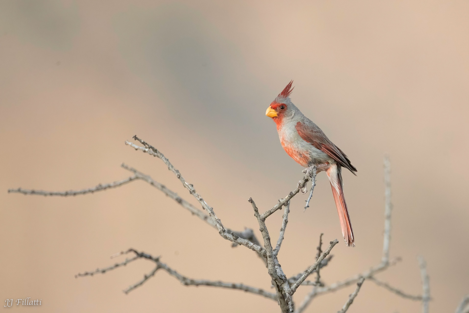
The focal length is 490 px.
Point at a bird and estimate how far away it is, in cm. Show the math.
Position in the image: (312, 150)
Opposite edges: (278, 96), (354, 245)
Apparent span = √((354 − 278)² + (245 − 96)²) = 167 px
Real span ≈ 19.8 cm
Distance = focal length × real span / apparent span = 490 × 19.8 / 167 = 58.1 cm
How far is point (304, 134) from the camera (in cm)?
58.4
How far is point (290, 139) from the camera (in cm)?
59.0
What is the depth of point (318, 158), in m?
0.58
